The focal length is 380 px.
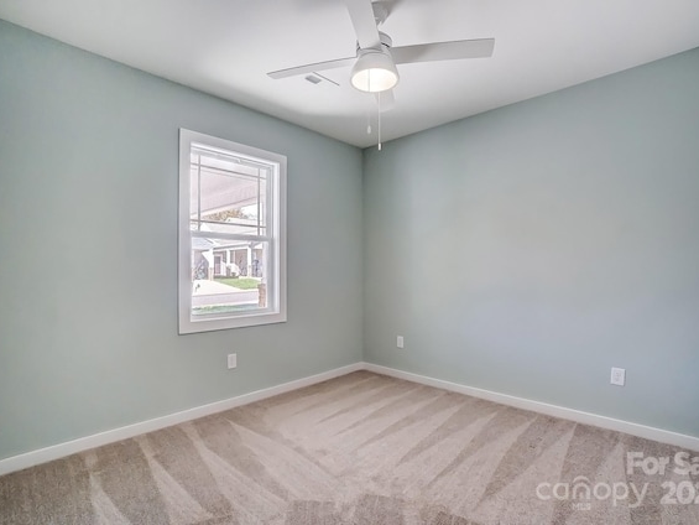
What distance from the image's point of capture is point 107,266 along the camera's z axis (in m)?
2.58

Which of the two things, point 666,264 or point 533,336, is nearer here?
point 666,264

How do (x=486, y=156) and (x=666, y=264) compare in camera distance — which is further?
(x=486, y=156)

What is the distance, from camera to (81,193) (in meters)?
2.49

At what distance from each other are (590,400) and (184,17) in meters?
3.71

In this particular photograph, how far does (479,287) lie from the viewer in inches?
136

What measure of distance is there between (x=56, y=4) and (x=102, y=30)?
238 millimetres

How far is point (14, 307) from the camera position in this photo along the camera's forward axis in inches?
88.9

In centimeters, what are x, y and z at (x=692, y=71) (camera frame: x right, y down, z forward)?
(222, -124, 240)

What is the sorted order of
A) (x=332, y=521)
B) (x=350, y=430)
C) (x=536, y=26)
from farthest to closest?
(x=350, y=430), (x=536, y=26), (x=332, y=521)

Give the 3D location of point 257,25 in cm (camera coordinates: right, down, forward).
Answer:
(-53, -138, 223)

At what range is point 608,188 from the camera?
272cm

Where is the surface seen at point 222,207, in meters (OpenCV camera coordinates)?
(-1.10, -0.48, 3.30)

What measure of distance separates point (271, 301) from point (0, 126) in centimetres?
221

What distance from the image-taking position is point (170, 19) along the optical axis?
2.19 m

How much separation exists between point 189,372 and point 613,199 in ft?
11.2

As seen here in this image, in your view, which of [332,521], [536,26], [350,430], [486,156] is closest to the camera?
[332,521]

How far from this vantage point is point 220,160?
3.29 metres

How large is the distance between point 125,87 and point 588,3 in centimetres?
291

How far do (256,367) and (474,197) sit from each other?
251 centimetres

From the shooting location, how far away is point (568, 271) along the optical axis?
2924 millimetres

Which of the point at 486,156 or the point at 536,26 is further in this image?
the point at 486,156

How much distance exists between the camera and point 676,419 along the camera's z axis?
2.46 metres
